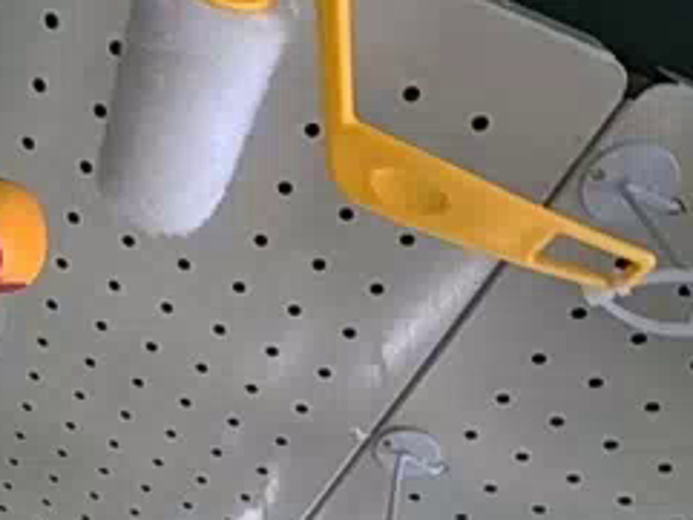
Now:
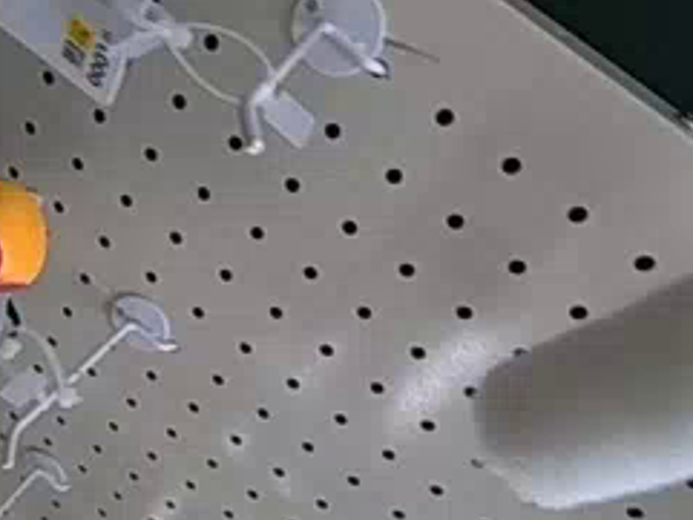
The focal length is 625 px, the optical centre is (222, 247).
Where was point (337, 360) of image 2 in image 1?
[87, 225]
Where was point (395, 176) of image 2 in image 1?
[58, 24]
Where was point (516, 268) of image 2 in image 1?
hidden
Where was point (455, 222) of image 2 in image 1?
[123, 52]
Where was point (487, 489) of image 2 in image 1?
[258, 312]
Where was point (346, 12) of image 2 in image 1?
out of view
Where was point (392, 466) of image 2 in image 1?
[176, 319]
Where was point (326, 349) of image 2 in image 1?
[78, 219]
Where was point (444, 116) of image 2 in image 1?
out of view
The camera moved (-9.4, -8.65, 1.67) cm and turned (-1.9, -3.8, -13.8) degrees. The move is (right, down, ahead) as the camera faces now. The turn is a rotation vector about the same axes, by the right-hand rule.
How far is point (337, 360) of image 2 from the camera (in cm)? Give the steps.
Same point in image 1: (87, 225)
Lens distortion: small
Without the rotation = (87, 225) rotated by (1.9, 3.8, 13.8) degrees = (141, 178)
Shift in x = 141 - 337 = -196 px
Pixels from centre = 141 - 222 = -81 px
Depth = (focal length * move right - pixels from centre * move ahead) / shift = (625 * (-9.4) - (-81) * 1.67) / (-196) = (-5875 - (-135.27)) / (-196) = -5739.73 / (-196) = 29.3 cm
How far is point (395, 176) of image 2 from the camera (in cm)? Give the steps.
Same point in image 1: (58, 24)
Lens distortion: small
Without the rotation = (58, 24) rotated by (1.9, 3.8, 13.8) degrees = (159, -25)
Shift in x = 159 - 395 = -236 px
Pixels from centre = 159 - 222 = -63 px
Depth = (focal length * move right - pixels from centre * move ahead) / shift = (625 * (-9.4) - (-63) * 1.67) / (-236) = (-5875 - (-105.21)) / (-236) = -5769.79 / (-236) = 24.4 cm
